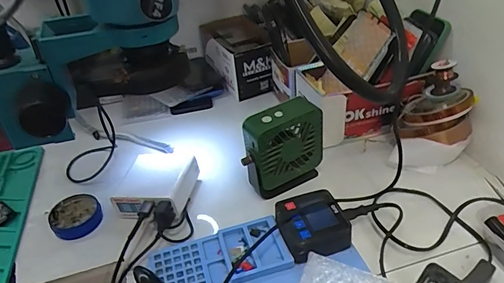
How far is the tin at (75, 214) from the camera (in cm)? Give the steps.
Edge pixels: (47, 217), (103, 217)
Actual size ≈ 7.1 cm
Apparent size = 103 - 47 = 56 px
Focal length ≈ 390 px
Distance = focal length · actual size / apparent size = 390 · 7.1 / 56 = 49.4 cm
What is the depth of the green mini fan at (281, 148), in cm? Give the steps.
Edge pixels: (281, 103), (281, 193)
Actual size ≈ 11.7 cm
Apparent size = 193 - 103 = 90 px
Distance = focal length · actual size / apparent size = 390 · 11.7 / 90 = 50.7 cm
